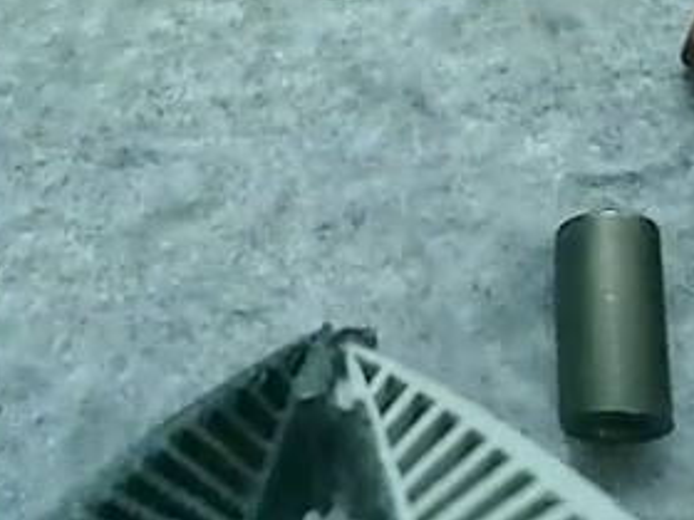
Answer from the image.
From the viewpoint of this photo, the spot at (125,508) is 10 centimeters away.
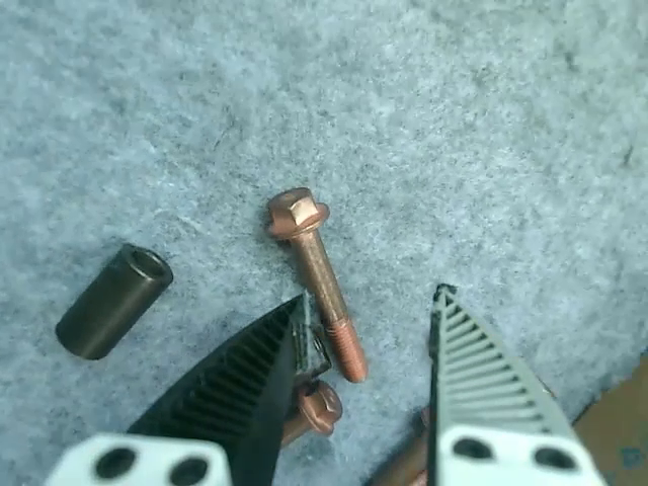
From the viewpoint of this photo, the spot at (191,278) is 15 centimeters away.
